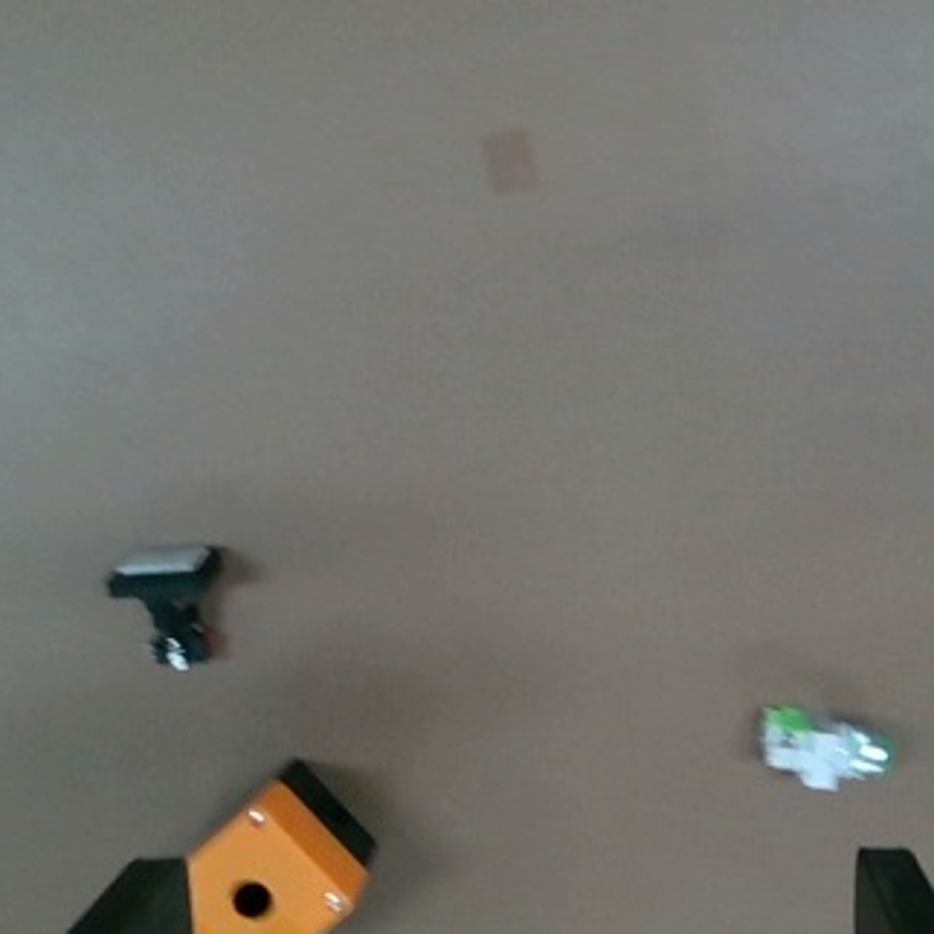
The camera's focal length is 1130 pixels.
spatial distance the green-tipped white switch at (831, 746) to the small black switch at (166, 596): 350 millimeters
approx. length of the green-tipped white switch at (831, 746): 70 millimeters
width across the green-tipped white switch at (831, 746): 37 millimeters
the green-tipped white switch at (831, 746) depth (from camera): 580 millimeters
